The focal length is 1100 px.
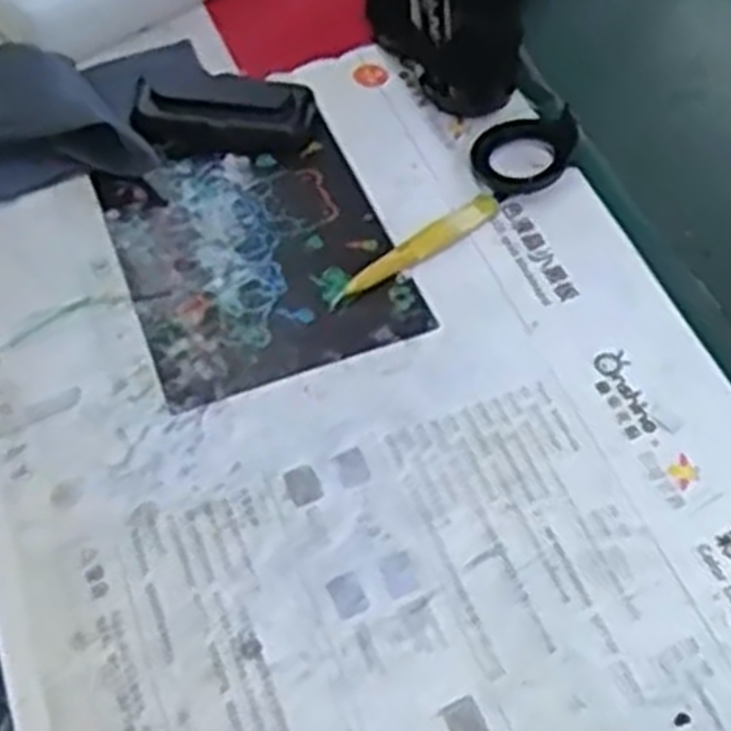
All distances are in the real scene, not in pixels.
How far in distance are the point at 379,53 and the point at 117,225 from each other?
0.22m

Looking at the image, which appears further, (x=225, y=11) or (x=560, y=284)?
(x=225, y=11)

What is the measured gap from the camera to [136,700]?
0.49 meters

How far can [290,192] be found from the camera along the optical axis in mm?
658

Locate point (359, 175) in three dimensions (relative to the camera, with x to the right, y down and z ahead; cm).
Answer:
(-0.4, -11.5, 66.2)

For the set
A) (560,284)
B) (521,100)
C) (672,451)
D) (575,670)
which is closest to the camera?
(575,670)

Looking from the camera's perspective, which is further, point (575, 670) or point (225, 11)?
point (225, 11)

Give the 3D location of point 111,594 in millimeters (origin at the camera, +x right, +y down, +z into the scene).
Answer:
(-110, 100, 518)

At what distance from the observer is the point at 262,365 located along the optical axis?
0.59 meters

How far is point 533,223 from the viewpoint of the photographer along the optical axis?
639 millimetres

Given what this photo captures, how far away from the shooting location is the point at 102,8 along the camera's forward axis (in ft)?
2.40

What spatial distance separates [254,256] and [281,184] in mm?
59

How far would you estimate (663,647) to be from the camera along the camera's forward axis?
1.620 feet

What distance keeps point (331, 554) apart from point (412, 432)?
0.07m

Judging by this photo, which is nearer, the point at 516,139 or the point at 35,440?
the point at 35,440

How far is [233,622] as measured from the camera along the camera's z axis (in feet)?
1.67

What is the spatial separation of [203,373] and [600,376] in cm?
20.7

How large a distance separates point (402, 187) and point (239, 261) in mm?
108

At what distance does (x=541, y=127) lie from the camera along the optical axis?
2.228ft

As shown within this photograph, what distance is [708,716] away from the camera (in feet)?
1.56

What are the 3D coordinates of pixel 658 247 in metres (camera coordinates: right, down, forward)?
(0.167, -0.067, 0.610)

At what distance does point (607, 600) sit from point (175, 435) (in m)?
0.22

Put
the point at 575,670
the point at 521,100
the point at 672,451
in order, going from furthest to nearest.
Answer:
the point at 521,100 > the point at 672,451 > the point at 575,670
